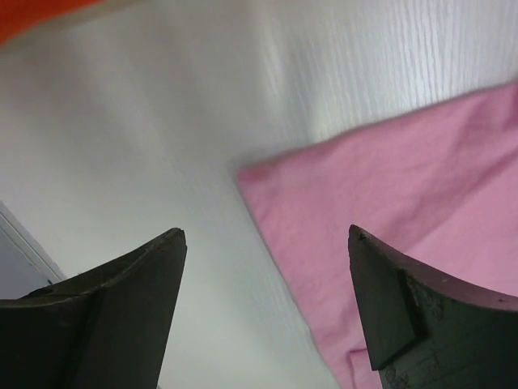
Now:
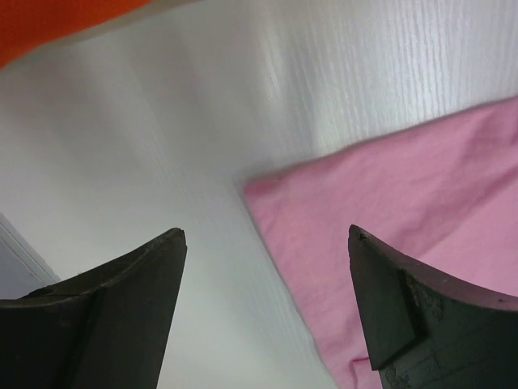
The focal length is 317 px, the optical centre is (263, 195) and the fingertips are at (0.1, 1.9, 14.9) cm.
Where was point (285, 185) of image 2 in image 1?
[279, 172]
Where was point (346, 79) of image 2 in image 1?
[338, 66]
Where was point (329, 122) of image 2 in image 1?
[322, 109]
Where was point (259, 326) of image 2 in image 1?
[255, 315]
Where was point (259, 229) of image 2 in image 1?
[253, 216]
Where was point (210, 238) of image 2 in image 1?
[207, 227]
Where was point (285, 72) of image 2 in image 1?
[281, 64]
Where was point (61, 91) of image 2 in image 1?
[58, 79]
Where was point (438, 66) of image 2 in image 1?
[429, 52]
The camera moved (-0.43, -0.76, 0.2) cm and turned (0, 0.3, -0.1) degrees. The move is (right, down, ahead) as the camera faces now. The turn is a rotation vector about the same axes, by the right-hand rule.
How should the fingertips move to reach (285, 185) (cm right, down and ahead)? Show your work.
Match in image 1: (279, 172)
Lens distortion: small
With the camera's turn undone = (279, 172) rotated by (0, -0.3, 0.1) degrees = (277, 172)
Disparity in y = 172 - 185 = -13 px
Pixels from centre = 172 - 195 = -23 px
Depth = (focal length * move down - pixels from centre * move ahead) / disparity = (317 * (-0.76) - (-23) * 0.2) / (-13) = (-240.92 - (-4.6)) / (-13) = -236.32 / (-13) = 18.2 cm
Right of the camera = (x - centre x) * depth / focal length = (285 - 263) * 18.2 / 317 = 1.3 cm
Down from the camera = (y - centre y) * depth / focal length = (185 - 195) * 18.2 / 317 = -0.6 cm
From the fingertips = (right, down, depth) - fingertips = (1.3, -0.6, 18.2) - (0.1, 1.9, 14.9) = (1.2, -2.5, 3.3) cm
Would closing now pinch that exact spot? no
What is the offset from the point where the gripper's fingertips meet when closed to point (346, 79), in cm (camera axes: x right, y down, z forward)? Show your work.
Match in image 1: (338, 66)
Lens distortion: small
With the camera's turn undone = (338, 66) rotated by (0, -0.3, 0.1) degrees = (336, 66)
Disparity in y = 66 - 79 = -13 px
Pixels from centre = 66 - 195 = -129 px
Depth = (focal length * move down - pixels from centre * move ahead) / disparity = (317 * (-0.76) - (-129) * 0.2) / (-13) = (-240.92 - (-25.8)) / (-13) = -215.12 / (-13) = 16.5 cm
Right of the camera = (x - centre x) * depth / focal length = (346 - 263) * 16.5 / 317 = 4.3 cm
Down from the camera = (y - centre y) * depth / focal length = (79 - 195) * 16.5 / 317 = -6.0 cm
From the fingertips = (right, down, depth) - fingertips = (4.3, -6.0, 16.5) - (0.1, 1.9, 14.9) = (4.2, -7.9, 1.6) cm
Would closing now pinch that exact spot? no
